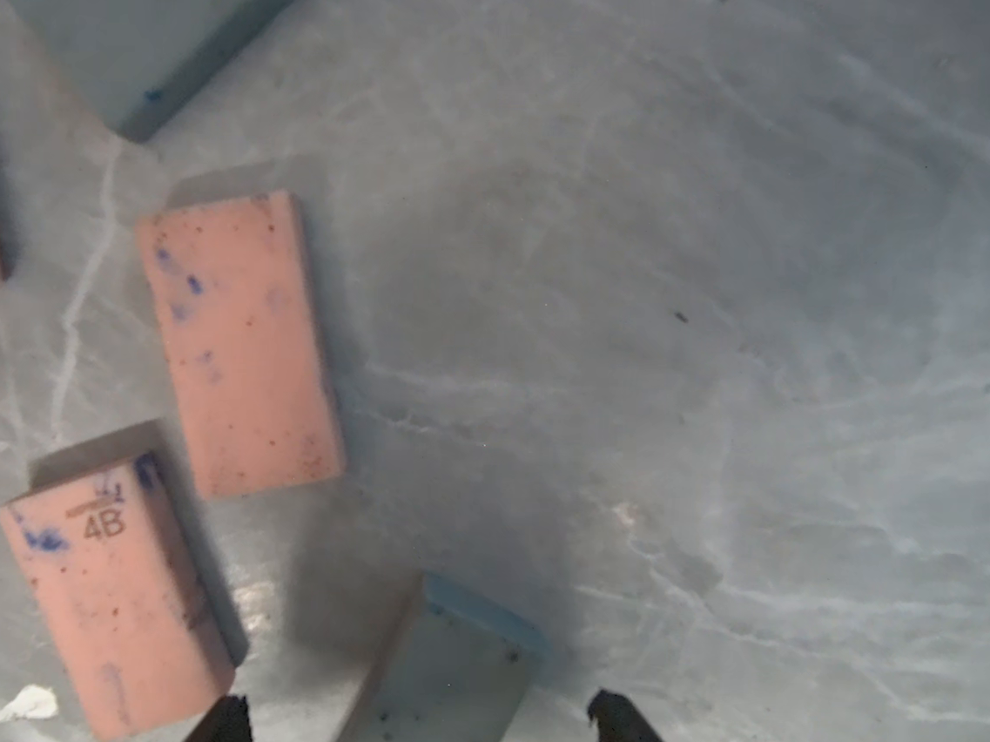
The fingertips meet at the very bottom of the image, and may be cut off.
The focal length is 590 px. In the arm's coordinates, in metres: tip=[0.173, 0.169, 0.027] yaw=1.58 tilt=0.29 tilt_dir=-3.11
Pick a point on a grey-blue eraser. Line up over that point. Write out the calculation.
Grey-blue eraser: pixel (430, 721)
Going straight down, the gripper lands at: (427, 688)
Error right in the picture ≈ 0.001 m
Error up in the picture ≈ -0.006 m
Picture right, in the arm's axes = (cos(yaw), sin(yaw)) = (cos(1.58), sin(1.58)) = (-0.009, 1.000)
Picture up, in the arm's axes = (-sin(yaw), cos(yaw)) = (-1.000, -0.009)
Move = error right × picture right + error up × picture up = 0.001 × (-0.009, 1.000) + (-0.006) × (-1.000, -0.009) = (0.006, 0.001) m
Target = tip + move = (0.173, 0.169) + (0.006, 0.001) = (0.179, 0.170) m
Length of the move = √(0.006² + 0.001²) = 0.006 m
Lined up before the move (within 0.02 m)? 0.006 < 0.02, so yes
